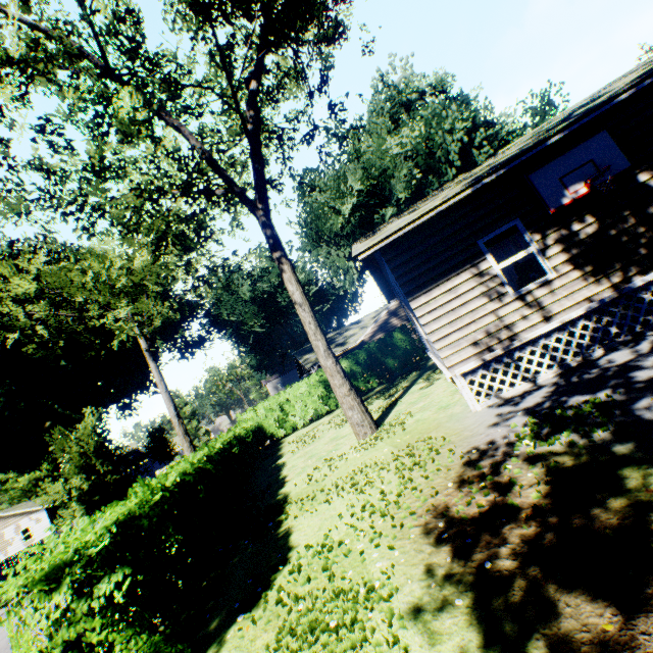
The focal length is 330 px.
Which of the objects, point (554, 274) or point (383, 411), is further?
point (383, 411)

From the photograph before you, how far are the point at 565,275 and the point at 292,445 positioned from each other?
14.8m

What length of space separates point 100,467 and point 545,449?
12.1 m

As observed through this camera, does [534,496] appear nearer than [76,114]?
Yes

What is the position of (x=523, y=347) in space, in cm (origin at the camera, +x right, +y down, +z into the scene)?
(465, 49, 769)

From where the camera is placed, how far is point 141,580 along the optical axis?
14.7ft

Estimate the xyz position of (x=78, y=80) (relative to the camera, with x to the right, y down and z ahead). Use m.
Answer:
(-8.89, -8.82, 11.69)

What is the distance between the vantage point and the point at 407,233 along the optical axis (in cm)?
725

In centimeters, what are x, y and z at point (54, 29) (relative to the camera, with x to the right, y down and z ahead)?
(-899, -983, 1079)

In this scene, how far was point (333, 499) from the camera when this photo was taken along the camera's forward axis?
721cm

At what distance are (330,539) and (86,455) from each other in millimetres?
9389

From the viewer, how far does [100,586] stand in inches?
145

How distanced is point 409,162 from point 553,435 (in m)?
28.2

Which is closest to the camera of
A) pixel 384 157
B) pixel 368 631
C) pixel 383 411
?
pixel 368 631

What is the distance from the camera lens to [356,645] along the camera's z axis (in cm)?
320

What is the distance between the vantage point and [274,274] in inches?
2051

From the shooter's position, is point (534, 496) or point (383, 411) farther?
point (383, 411)

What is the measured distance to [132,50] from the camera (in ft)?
35.4

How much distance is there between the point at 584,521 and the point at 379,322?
2497 centimetres

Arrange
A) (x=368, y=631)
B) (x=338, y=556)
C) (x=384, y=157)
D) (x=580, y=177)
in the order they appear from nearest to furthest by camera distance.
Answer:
(x=368, y=631), (x=338, y=556), (x=580, y=177), (x=384, y=157)

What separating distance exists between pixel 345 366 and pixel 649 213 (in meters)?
18.0

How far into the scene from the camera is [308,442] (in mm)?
15859

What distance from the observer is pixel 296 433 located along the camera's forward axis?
22000 mm
